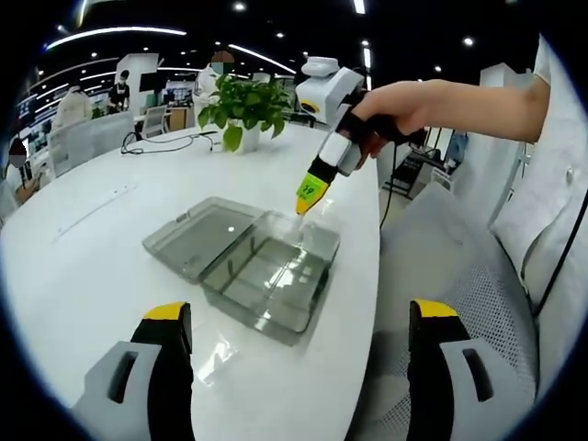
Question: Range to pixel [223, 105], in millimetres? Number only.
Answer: 540

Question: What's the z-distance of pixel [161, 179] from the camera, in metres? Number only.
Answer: 0.406

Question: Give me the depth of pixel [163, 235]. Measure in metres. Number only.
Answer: 0.223

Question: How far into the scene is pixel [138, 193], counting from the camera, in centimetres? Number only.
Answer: 33.7

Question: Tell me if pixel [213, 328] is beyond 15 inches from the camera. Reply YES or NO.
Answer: NO

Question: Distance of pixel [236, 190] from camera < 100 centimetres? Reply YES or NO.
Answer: YES

